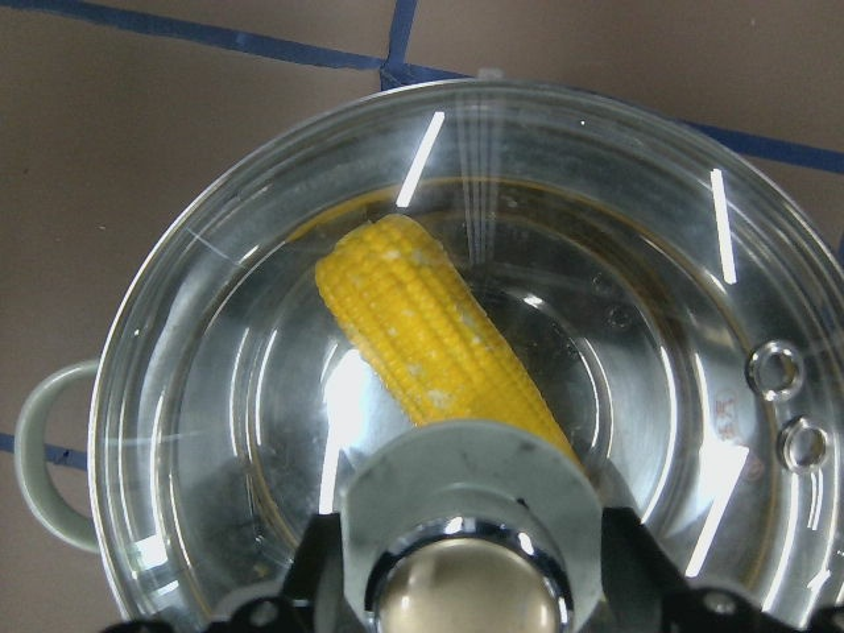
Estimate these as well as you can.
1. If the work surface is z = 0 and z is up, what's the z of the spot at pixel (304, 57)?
0.000m.
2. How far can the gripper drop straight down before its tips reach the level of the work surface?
0.160m.
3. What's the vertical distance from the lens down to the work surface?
0.311m.
